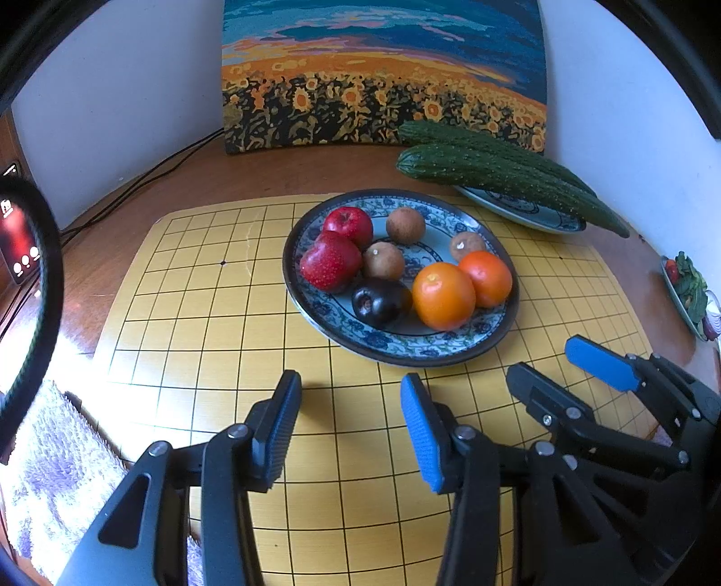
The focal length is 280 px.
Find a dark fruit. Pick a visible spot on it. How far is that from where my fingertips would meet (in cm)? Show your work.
Where the fingertips would meet: at (349, 379), depth: about 13.1 cm
Dark fruit: at (381, 302), depth: about 12.5 cm
Forward = object depth - fingertip depth = 12.5 - 13.1 = -0.6 cm
Right of the fingertips: about 1.5 cm
Down from the fingertips: about -3.7 cm
Total distance = sqrt(forward^2 + right^2 + down^2) = sqrt((-0.6)^2 + 1.5^2 + (-3.7)^2) = 4.0 cm
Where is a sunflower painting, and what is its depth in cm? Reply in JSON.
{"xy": [319, 72], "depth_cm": 24.8}
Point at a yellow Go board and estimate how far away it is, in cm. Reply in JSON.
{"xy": [203, 328], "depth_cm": 14.4}
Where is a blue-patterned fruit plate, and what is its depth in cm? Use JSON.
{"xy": [414, 345], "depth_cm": 13.5}
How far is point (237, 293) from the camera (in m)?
0.16
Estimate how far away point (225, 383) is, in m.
0.13
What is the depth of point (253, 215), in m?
0.21
